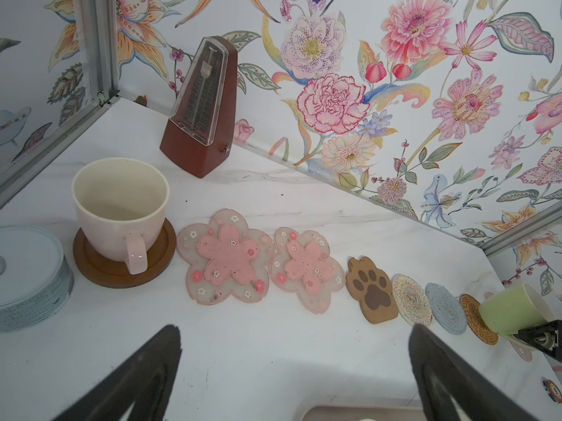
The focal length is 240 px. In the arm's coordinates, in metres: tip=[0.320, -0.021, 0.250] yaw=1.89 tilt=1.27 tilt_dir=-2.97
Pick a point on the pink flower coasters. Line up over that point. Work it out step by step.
Pink flower coasters: at (227, 259)
Spot straight below the gripper: (194, 409)
Gap right in the image ≈ 0.001 m
Gap up in the image ≈ 0.170 m
Image right, in the arm's axes = (cos(yaw), sin(yaw)) = (cos(1.89), sin(1.89)) = (-0.314, 0.949)
Image up, in the arm's axes = (-sin(yaw), cos(yaw)) = (-0.949, -0.314)
Move = gap right × image right + gap up × image up = 0.001 × (-0.314, 0.949) + 0.170 × (-0.949, -0.314) = (-0.162, -0.052) m
Target = tip + move = (0.320, -0.021) + (-0.162, -0.052) = (0.158, -0.073) m
Distance to move = √((-0.162)² + (-0.052)²) = 0.170 m
Lined up before the move (within 0.02 m)? 0.170 ≥ 0.02, so no
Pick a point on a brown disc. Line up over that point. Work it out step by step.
Brown disc: at (107, 273)
Spot straight below the gripper: (194, 409)
Gap right in the image ≈ -0.132 m
Gap up in the image ≈ 0.112 m
Image right, in the arm's axes = (cos(yaw), sin(yaw)) = (cos(1.89), sin(1.89)) = (-0.314, 0.949)
Image up, in the arm's axes = (-sin(yaw), cos(yaw)) = (-0.949, -0.314)
Move = gap right × image right + gap up × image up = -0.132 × (-0.314, 0.949) + 0.112 × (-0.949, -0.314) = (-0.065, -0.160) m
Target = tip + move = (0.320, -0.021) + (-0.065, -0.160) = (0.255, -0.181) m
Distance to move = √((-0.065)² + (-0.160)²) = 0.173 m
Lined up before the move (within 0.02 m)? 0.173 ≥ 0.02, so no
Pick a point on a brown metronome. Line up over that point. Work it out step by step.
Brown metronome: at (202, 109)
Spot straight below the gripper: (194, 409)
Gap right in the image ≈ -0.099 m, after correcting for the viewing angle (in raw pixels, the point is right of the landing spot)
Gap up in the image ≈ 0.337 m
Image right, in the arm's axes = (cos(yaw), sin(yaw)) = (cos(1.89), sin(1.89)) = (-0.314, 0.949)
Image up, in the arm's axes = (-sin(yaw), cos(yaw)) = (-0.949, -0.314)
Move = gap right × image right + gap up × image up = -0.099 × (-0.314, 0.949) + 0.337 × (-0.949, -0.314) = (-0.289, -0.200) m
Target = tip + move = (0.320, -0.021) + (-0.289, -0.200) = (0.031, -0.221) m
Distance to move = √((-0.289)² + (-0.200)²) = 0.351 m
Lined up before the move (within 0.02 m)? 0.351 ≥ 0.02, so no
